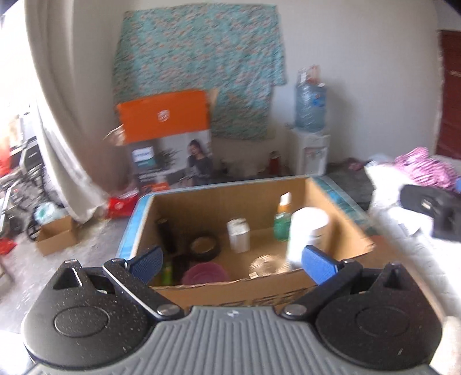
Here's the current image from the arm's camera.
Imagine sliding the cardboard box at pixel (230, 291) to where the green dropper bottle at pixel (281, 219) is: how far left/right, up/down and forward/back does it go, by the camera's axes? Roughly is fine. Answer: Right 4 inches, up 2 inches, forward 7 inches
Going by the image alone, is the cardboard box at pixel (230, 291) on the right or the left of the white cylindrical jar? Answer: Left
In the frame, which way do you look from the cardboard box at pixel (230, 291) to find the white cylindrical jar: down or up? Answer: Up
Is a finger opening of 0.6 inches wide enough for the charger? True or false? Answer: False
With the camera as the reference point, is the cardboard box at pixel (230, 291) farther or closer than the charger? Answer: Closer
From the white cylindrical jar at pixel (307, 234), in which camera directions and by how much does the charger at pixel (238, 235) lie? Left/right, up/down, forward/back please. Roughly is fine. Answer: Left 4 inches, down 1 inch, forward 4 inches
